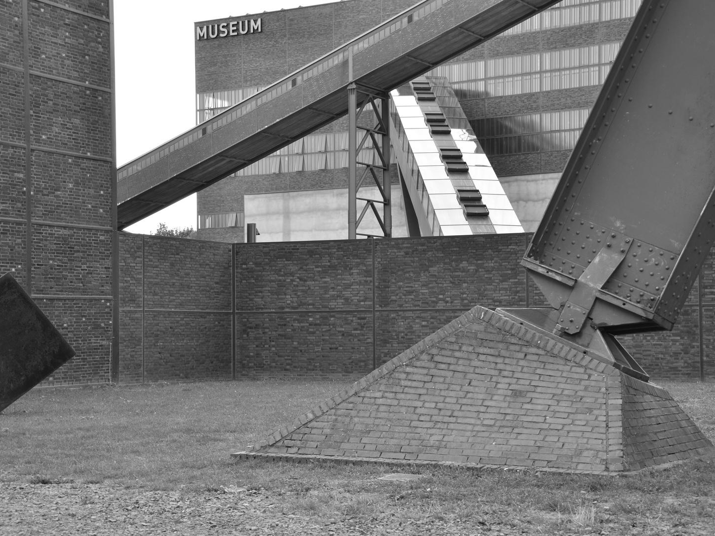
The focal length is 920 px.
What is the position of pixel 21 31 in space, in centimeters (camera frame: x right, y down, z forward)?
(-709, -499, 1947)

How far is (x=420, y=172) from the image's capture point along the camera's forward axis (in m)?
34.0

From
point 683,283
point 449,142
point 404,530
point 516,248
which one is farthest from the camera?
point 449,142

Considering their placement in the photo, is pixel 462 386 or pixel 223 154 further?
pixel 223 154

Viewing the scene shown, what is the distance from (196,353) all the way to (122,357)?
8.20 feet

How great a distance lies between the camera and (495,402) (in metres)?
8.19

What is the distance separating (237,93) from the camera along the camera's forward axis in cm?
5152

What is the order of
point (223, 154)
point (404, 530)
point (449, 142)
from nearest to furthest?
point (404, 530), point (223, 154), point (449, 142)

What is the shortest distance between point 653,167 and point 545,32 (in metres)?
38.9

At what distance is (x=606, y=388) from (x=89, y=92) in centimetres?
1616

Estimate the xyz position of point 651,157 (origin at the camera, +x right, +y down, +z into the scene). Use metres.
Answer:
(2.53, -0.95, 7.99)

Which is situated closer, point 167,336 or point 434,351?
point 434,351

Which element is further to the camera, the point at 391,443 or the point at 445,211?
the point at 445,211

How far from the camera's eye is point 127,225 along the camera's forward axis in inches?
1203

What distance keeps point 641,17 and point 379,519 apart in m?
4.82

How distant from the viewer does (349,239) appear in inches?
956

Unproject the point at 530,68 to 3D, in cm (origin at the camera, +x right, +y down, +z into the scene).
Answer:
(845, -974, 4521)

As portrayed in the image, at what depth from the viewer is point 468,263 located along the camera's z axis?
74.1 feet

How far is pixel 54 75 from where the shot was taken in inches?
793

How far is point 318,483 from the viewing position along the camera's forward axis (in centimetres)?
766

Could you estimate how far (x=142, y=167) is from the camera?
2763cm

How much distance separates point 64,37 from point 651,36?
1566cm

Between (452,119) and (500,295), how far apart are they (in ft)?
66.9
